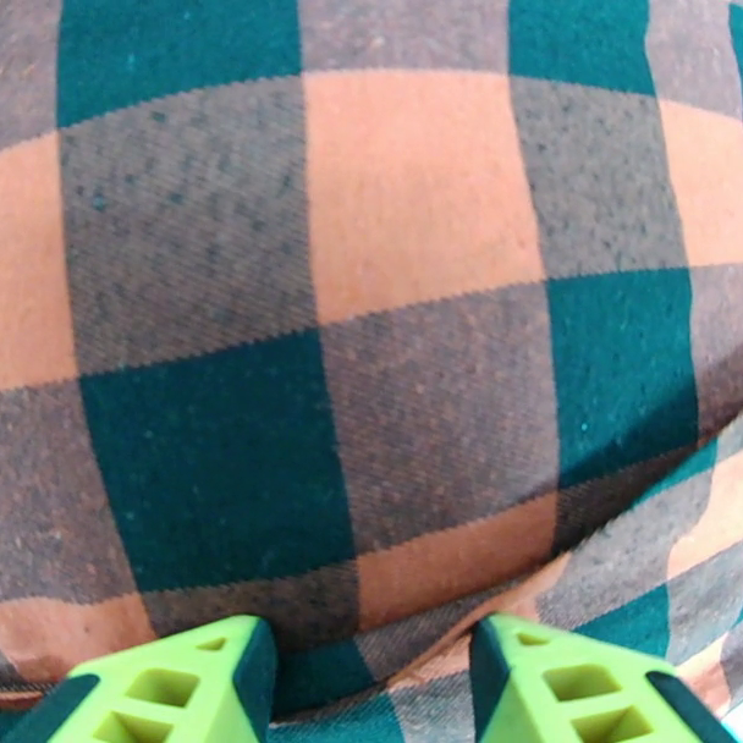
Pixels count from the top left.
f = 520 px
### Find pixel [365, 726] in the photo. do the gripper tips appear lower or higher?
Higher.

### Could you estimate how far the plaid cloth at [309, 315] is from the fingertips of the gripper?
6.1 cm.

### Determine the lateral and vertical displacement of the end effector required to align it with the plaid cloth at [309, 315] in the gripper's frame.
Left by 1.3 cm, then up by 5.6 cm.

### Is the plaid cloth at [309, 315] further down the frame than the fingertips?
No.

